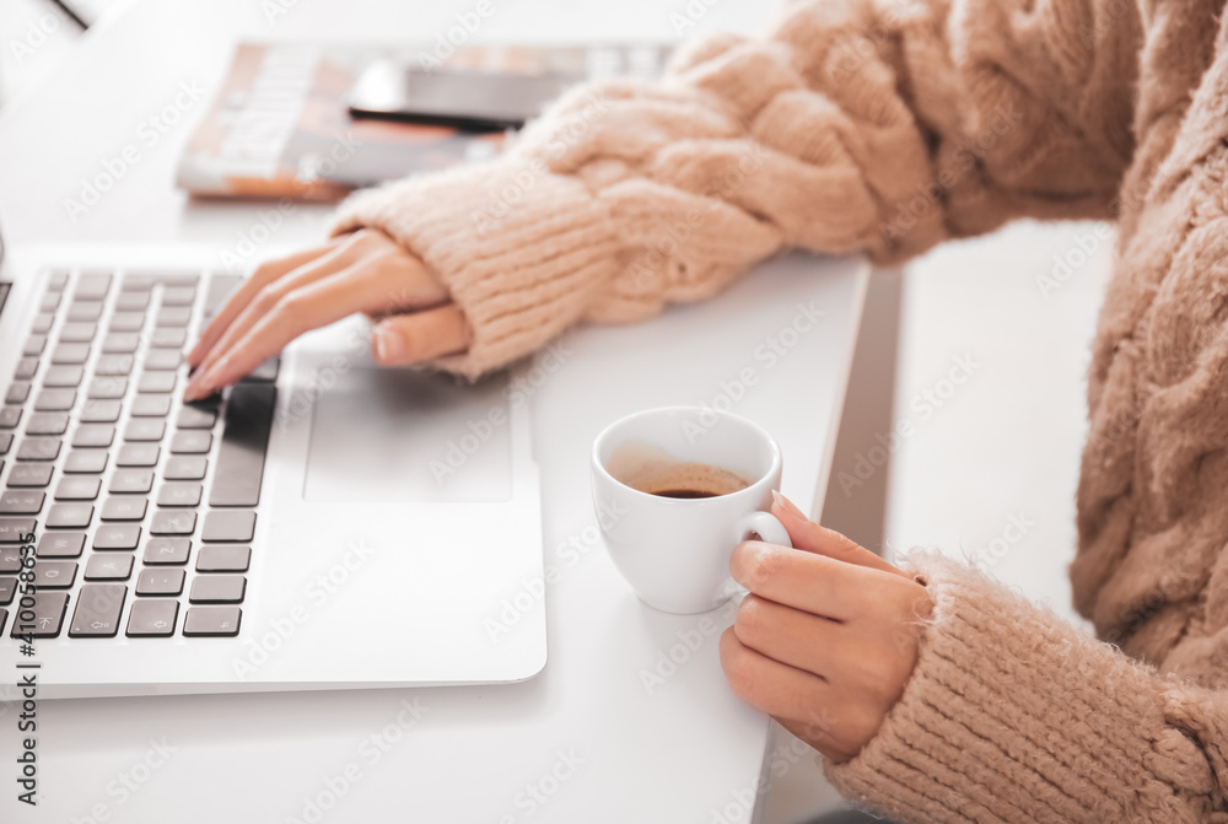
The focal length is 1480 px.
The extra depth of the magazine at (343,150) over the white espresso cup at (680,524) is 24.8 cm.
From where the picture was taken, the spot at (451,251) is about 60.3 cm away.
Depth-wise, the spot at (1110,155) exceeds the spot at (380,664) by 19.0 cm.
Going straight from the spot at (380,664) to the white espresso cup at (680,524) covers 10.7 cm.
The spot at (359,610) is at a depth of 49.7 cm.
